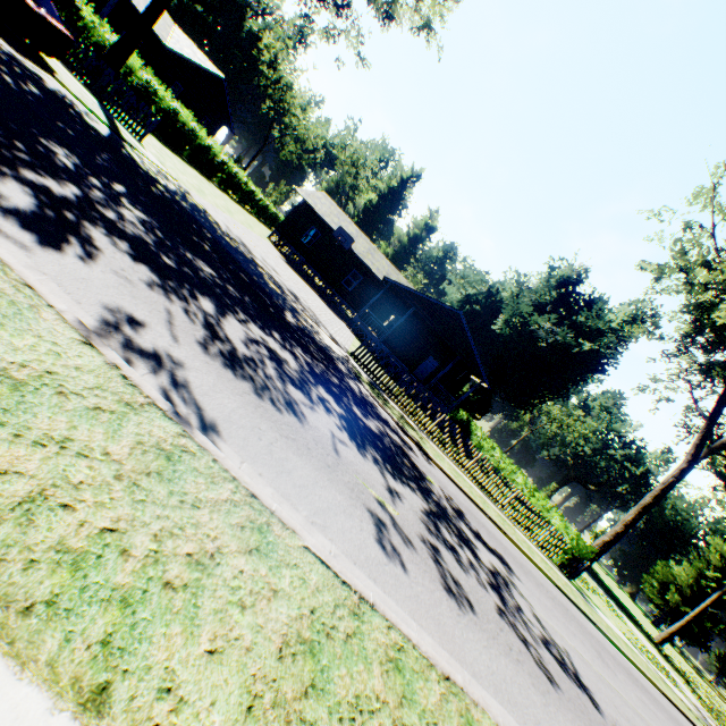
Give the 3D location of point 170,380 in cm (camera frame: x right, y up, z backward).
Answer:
(-209, -19, -395)

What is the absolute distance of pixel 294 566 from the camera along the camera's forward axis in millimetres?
3096

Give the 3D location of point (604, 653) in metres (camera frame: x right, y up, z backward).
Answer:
(7.31, -8.82, -11.01)

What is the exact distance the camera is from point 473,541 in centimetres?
883

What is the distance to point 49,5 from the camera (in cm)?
1108

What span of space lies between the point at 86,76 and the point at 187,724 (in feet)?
75.2

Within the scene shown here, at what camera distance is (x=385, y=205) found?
61.4 metres

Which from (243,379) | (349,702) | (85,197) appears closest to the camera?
(349,702)

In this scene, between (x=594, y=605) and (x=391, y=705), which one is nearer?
(x=391, y=705)

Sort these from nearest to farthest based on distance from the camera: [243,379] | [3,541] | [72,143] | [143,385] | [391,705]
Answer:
[3,541] → [391,705] → [143,385] → [243,379] → [72,143]

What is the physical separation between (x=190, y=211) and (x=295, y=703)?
13.3m

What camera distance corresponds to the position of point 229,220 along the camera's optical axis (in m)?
19.3

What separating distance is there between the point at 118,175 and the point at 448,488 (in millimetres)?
12226

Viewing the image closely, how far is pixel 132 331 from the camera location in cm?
407

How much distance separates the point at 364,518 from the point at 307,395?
113 inches

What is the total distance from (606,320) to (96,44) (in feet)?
147

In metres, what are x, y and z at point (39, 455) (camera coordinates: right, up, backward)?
(-1.89, -0.54, -2.12)

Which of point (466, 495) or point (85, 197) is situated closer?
point (85, 197)

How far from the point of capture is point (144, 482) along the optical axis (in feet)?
8.36

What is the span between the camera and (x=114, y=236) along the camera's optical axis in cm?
564

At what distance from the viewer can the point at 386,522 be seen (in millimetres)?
5617

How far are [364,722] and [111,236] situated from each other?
6.63 meters
